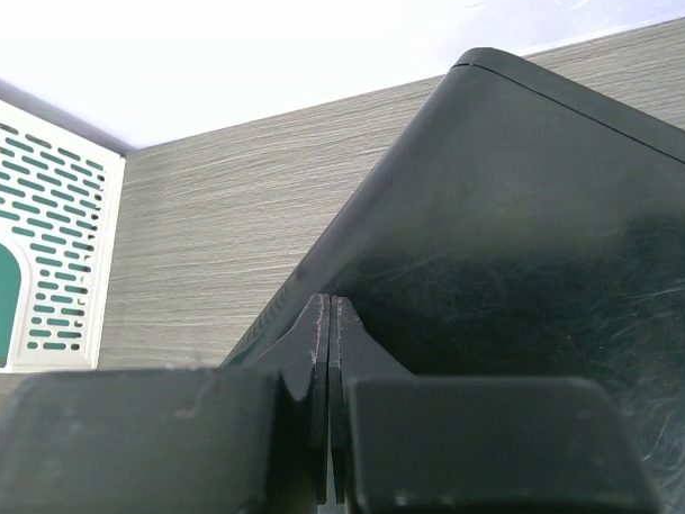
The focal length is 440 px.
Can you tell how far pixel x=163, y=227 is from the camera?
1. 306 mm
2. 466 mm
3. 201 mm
2

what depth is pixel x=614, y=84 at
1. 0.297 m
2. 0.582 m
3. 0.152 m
1

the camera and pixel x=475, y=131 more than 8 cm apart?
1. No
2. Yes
2

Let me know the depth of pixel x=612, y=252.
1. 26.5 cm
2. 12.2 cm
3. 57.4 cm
2

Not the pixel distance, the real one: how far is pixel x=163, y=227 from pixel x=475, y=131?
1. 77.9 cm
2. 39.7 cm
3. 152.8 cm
2

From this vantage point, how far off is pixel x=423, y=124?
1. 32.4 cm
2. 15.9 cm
2

